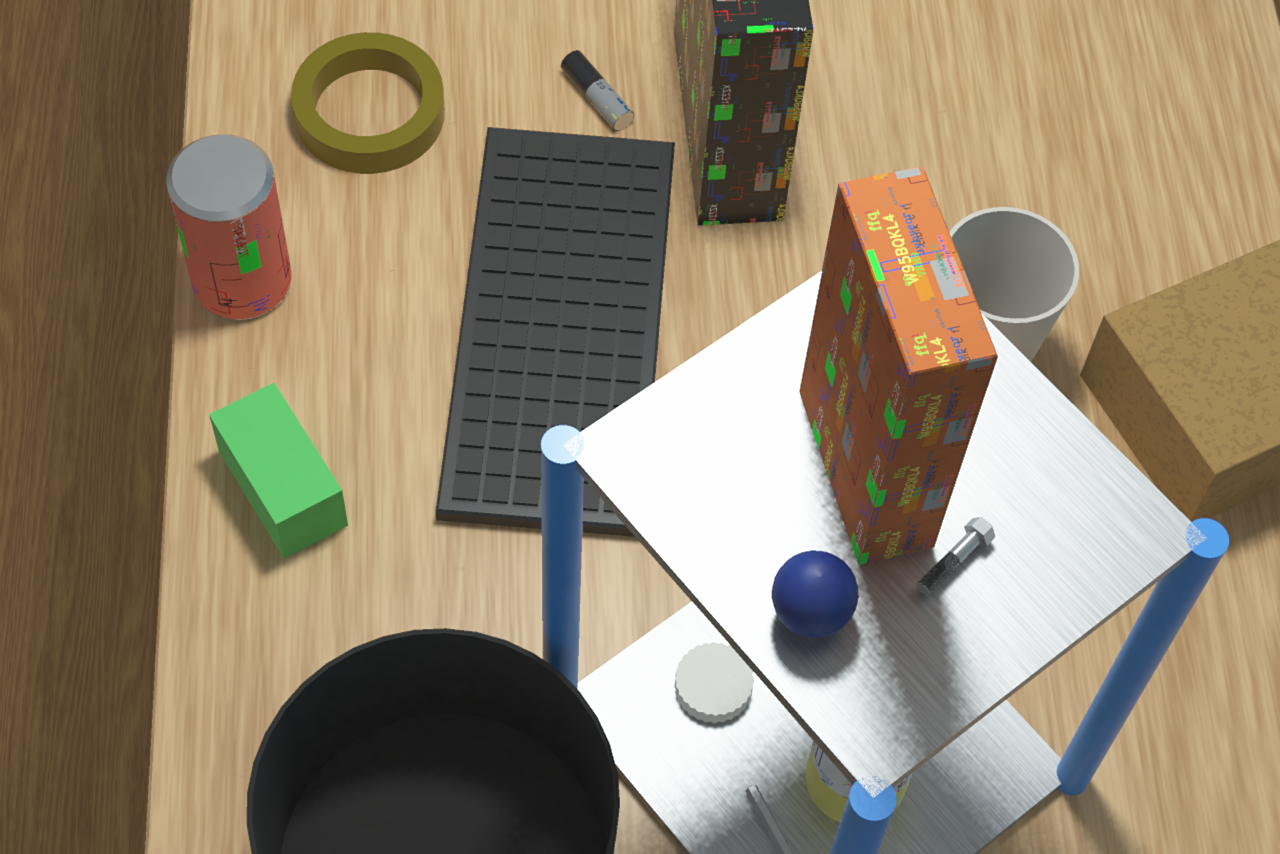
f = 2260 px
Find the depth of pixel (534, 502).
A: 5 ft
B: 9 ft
A
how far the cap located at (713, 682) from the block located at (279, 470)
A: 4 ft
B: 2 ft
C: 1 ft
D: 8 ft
C
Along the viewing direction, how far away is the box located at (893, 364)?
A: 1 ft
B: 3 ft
B
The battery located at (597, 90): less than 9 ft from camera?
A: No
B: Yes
B
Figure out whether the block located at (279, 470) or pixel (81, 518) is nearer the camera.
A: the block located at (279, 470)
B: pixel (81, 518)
A
